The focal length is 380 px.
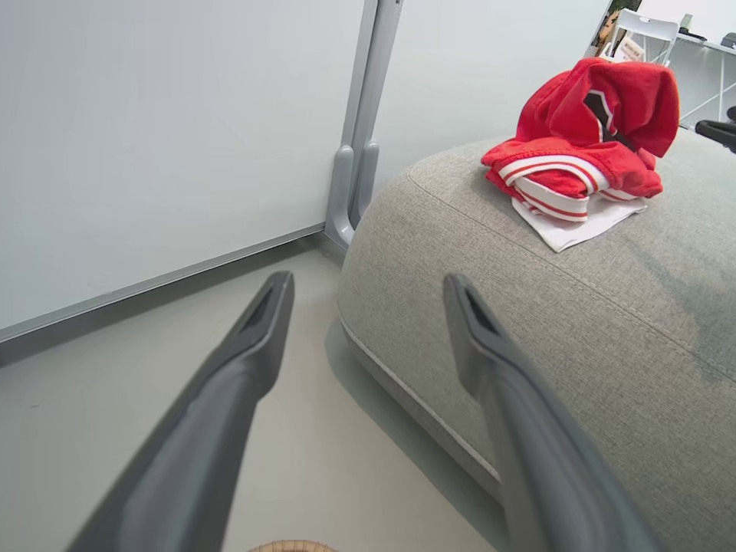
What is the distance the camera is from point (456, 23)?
2.290ft

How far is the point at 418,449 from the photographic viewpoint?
51.9 centimetres

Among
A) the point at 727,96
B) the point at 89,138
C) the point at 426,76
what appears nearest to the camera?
the point at 89,138

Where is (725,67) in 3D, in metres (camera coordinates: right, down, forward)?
(2.949, -1.718, 2.903)

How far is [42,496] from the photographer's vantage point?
375 mm

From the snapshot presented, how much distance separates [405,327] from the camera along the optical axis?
412 millimetres

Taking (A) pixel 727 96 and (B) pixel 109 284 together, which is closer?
(B) pixel 109 284

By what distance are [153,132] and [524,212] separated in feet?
1.40

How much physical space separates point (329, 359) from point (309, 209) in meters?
0.29

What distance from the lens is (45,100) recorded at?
33.8cm

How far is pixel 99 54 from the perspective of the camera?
349 mm

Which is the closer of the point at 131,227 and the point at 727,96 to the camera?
the point at 131,227

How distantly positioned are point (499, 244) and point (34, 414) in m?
0.57

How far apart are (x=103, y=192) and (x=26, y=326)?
20.5cm

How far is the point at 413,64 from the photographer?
68.3 centimetres

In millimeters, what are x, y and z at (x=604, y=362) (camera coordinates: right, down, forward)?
(182, 66, 289)

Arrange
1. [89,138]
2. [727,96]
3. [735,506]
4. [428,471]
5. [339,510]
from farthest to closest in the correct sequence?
[727,96] > [428,471] > [339,510] > [89,138] > [735,506]

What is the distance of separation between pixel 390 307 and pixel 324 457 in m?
0.22

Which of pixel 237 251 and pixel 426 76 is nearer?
pixel 237 251

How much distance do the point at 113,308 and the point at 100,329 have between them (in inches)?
1.66

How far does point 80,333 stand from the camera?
52.7 cm

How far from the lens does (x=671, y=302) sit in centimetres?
28.8

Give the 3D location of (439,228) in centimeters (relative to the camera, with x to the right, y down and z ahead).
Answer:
(7.2, -4.8, 36.9)
